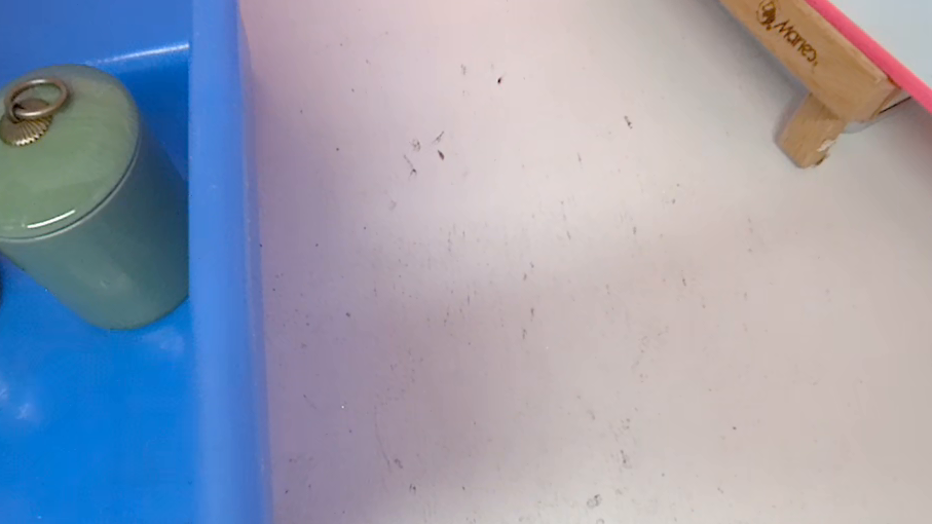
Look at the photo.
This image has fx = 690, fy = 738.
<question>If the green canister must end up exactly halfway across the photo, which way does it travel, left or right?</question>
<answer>right</answer>
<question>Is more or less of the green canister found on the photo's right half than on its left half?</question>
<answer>less</answer>
